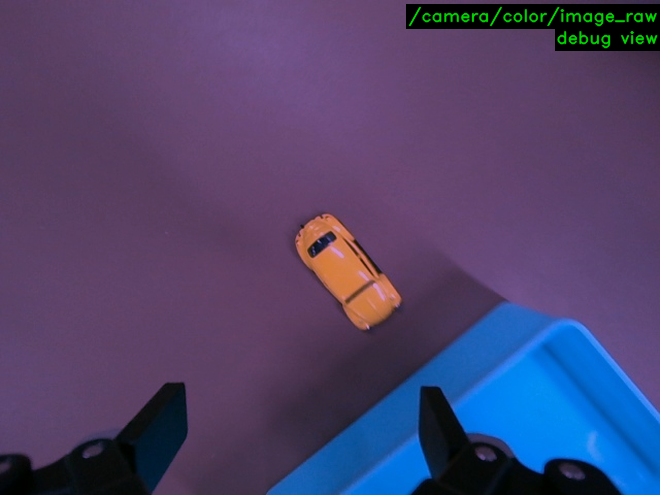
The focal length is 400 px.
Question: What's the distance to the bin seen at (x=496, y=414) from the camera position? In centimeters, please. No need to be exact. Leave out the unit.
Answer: 36

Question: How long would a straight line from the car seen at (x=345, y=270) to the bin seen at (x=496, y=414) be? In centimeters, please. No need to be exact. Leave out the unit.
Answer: 19

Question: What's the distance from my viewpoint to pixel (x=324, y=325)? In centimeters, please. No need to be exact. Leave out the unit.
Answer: 36

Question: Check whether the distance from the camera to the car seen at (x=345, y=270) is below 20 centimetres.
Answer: No

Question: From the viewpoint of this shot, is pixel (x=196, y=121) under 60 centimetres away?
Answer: Yes

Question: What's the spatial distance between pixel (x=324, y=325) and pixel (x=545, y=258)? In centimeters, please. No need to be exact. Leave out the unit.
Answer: 20

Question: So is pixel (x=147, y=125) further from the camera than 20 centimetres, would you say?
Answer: Yes

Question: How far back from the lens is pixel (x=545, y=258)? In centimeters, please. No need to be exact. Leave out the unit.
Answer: 34

